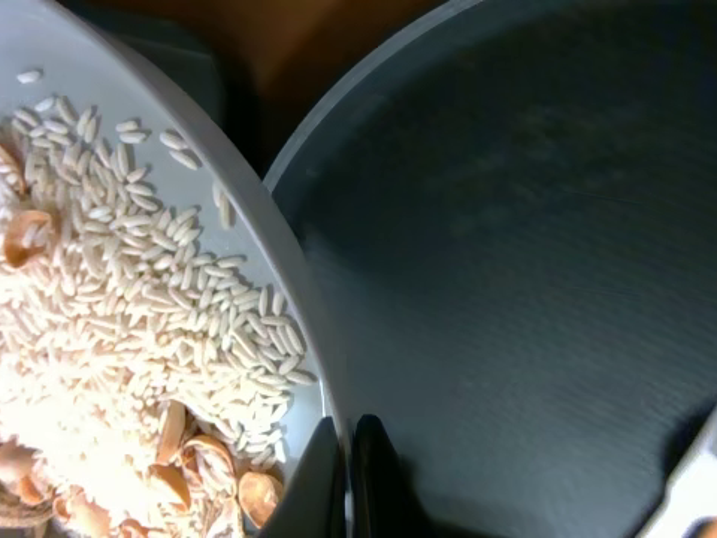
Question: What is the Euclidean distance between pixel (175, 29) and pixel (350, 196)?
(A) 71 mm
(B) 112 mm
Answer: B

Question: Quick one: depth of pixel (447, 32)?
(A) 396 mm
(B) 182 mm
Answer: B

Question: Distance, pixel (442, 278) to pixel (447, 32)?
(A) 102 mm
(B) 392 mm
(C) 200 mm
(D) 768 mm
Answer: A

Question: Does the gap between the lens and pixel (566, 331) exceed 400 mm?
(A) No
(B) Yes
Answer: A

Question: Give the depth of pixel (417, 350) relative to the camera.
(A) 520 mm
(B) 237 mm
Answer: B

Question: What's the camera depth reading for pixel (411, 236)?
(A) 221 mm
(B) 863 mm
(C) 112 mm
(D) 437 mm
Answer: A

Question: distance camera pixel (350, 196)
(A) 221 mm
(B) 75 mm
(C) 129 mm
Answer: A

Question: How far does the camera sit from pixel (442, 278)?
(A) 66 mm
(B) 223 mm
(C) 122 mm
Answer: B

